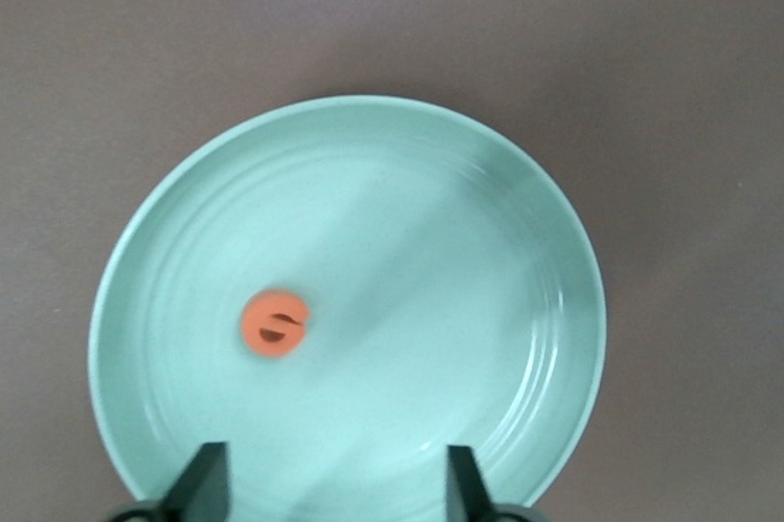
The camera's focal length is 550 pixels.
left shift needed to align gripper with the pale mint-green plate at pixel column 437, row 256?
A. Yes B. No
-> B
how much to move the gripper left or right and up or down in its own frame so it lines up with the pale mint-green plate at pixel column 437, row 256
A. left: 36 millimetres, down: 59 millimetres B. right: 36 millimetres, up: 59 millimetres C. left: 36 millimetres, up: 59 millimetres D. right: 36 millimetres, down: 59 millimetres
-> B
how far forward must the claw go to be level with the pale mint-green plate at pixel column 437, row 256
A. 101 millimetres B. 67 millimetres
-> B
